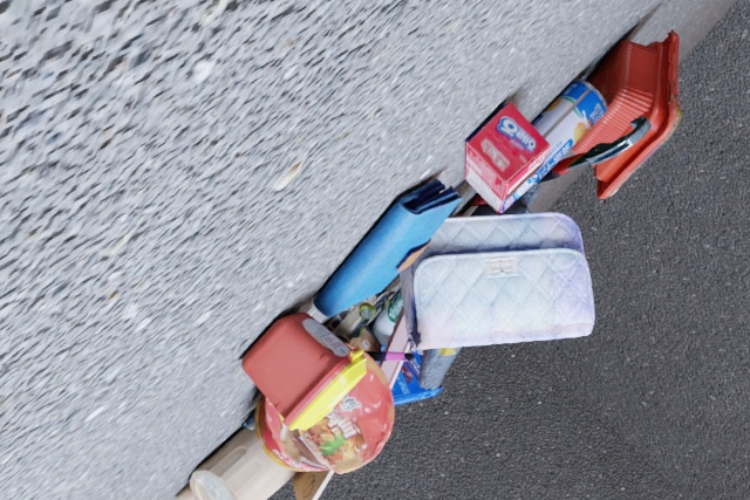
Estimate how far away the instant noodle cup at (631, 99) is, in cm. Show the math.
Opposite edges: (632, 40), (601, 199)
Physical span ≈ 20.0 cm
Apparent span = sqrt((632 - 601)^2 + (199 - 40)^2) = 162 px
Focal length ≈ 1080 px
Distance = focal length * physical span / apparent span = 1080 * 20.0 / 162 = 133.3 cm
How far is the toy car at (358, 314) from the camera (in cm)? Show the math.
Opposite edges: (339, 336), (386, 293)
Physical span ≈ 6.8 cm
Apparent span = sqrt((386 - 339)^2 + (336 - 293)^2) = 64 px
Distance = focal length * physical span / apparent span = 1080 * 6.8 / 64 = 114.8 cm
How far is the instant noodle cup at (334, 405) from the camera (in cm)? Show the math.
Opposite edges: (267, 451), (388, 387)
Physical span ≈ 14.4 cm
Apparent span = sqrt((388 - 267)^2 + (451 - 387)^2) = 137 px
Distance = focal length * physical span / apparent span = 1080 * 14.4 / 137 = 113.5 cm
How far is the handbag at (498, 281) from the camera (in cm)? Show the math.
Opposite edges: (401, 281), (591, 281)
Physical span ≈ 19.7 cm
Apparent span = 591 - 401 = 190 px
Distance = focal length * physical span / apparent span = 1080 * 19.7 / 190 = 112.0 cm
